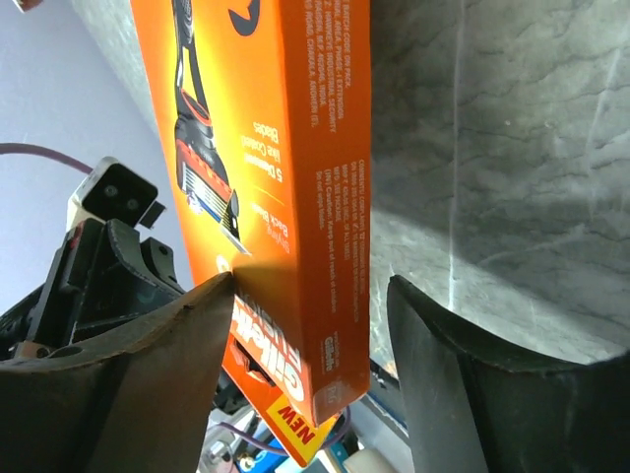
Is pixel x=191, y=457 more than 0.047 m from where the picture was taken? Return a boolean. Answer: True
Quick one: depth of pixel x=249, y=250? Answer: 0.123 m.
Compare the depth of pixel x=268, y=338 and pixel x=301, y=64; which is closer to the camera? Answer: Pixel x=301, y=64.
I want to know how far pixel x=301, y=64 is from pixel x=266, y=154. Answer: 0.023 m.
Looking at this photo, what's the depth of pixel x=266, y=154? Answer: 0.094 m.
